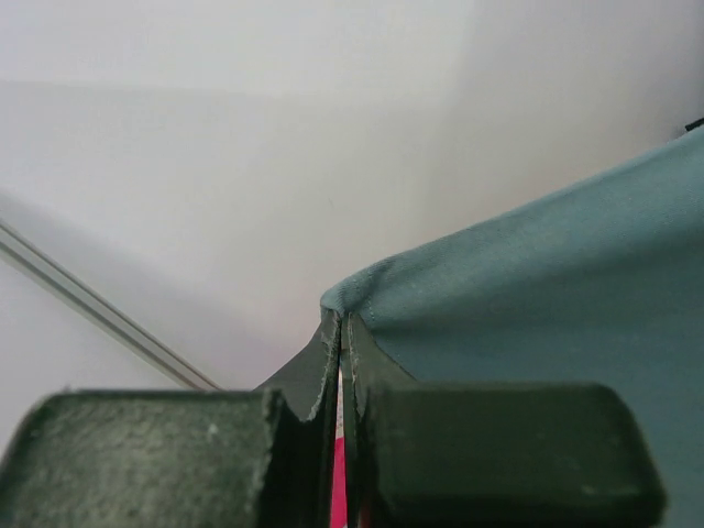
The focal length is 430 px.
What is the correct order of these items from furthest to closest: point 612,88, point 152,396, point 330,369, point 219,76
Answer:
point 612,88 > point 219,76 > point 330,369 > point 152,396

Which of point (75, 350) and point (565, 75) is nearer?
point (75, 350)

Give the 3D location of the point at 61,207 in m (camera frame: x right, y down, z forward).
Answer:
(-0.414, -0.084, 0.606)

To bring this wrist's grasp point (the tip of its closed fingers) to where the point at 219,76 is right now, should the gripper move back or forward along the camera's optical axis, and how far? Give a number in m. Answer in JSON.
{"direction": "forward", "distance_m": 0.445}

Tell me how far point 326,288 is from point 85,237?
0.387 meters

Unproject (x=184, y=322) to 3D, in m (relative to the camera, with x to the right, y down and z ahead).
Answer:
(-0.287, 0.096, 0.733)

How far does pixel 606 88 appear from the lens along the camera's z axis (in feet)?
2.524

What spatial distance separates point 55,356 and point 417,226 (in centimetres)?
62.1

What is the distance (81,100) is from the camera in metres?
0.562

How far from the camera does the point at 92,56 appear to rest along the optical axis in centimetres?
54.7

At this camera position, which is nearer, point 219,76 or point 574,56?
point 219,76

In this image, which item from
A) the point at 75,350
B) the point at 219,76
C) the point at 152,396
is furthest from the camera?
the point at 75,350

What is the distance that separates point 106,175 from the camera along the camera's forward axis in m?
0.605

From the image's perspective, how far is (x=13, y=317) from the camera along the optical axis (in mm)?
619

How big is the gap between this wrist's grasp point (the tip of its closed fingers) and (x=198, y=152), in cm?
55.9

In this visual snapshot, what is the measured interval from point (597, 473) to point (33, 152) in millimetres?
720

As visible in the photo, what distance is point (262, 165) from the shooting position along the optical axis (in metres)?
0.660

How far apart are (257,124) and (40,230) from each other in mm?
346

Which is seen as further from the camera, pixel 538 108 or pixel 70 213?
pixel 538 108

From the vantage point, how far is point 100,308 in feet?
2.193

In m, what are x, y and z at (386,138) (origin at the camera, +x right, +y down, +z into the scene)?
(0.054, -0.207, 0.696)

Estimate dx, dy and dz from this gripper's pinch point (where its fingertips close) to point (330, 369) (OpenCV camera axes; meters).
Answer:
(-0.002, 0.004, -0.056)

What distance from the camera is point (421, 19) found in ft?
2.086

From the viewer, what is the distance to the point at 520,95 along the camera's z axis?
729 mm

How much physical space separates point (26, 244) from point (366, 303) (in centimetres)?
65.9

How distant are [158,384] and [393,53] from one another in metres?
0.646

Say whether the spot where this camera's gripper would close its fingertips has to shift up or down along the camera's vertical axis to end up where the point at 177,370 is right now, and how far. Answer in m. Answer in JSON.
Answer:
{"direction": "down", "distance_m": 0.161}
